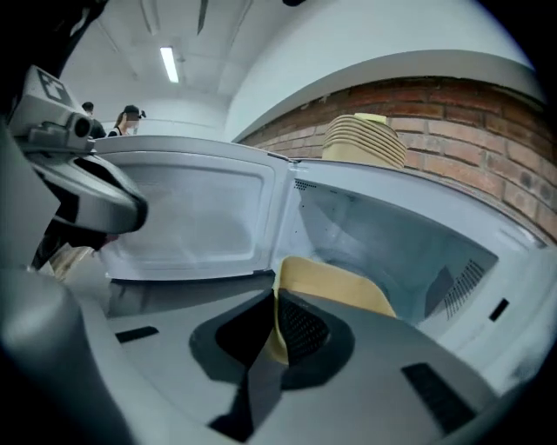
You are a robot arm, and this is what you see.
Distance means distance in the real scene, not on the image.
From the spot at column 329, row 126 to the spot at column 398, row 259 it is 347 millimetres.
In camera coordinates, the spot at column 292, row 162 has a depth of 210 millimetres.
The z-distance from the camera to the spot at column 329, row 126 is 211 millimetres.
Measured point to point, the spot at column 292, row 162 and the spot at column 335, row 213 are 229 millimetres apart.
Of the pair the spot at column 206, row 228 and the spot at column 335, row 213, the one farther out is the spot at column 335, row 213.
